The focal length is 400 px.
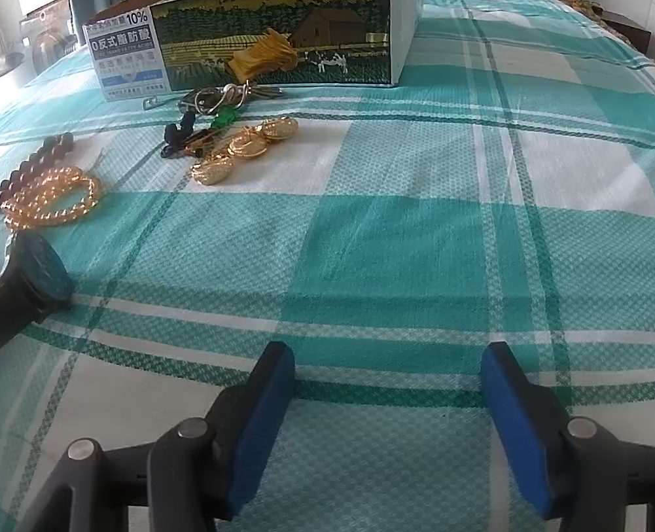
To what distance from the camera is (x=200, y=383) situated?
12.7 cm

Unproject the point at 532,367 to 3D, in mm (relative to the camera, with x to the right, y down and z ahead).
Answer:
(65, 34, 116)

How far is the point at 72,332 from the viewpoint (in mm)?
145

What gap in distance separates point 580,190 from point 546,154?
0.112ft

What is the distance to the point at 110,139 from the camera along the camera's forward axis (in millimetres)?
261

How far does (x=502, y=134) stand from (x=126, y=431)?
23.6 centimetres

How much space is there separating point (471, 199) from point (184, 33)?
24.6cm

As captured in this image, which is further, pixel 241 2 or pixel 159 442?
pixel 241 2

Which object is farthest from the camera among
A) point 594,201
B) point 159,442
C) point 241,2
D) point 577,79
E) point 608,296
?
point 577,79

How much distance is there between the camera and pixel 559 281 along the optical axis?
13.7 centimetres

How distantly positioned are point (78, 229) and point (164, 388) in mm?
122

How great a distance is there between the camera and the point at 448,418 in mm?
110

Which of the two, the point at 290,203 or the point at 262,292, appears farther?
the point at 290,203

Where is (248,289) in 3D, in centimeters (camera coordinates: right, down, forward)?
(-3.1, 0.9, 15.3)

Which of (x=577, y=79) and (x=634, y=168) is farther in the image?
(x=577, y=79)

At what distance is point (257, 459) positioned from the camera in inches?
3.25

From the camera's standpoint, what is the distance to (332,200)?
0.183 meters

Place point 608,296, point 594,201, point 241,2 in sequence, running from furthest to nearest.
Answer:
point 241,2 > point 594,201 > point 608,296

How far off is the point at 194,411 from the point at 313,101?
209 mm

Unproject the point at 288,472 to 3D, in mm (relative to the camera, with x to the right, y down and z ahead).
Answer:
(-13, 59, 105)

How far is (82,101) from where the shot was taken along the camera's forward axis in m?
0.337

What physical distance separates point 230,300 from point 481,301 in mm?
93

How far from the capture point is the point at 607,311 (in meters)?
0.124
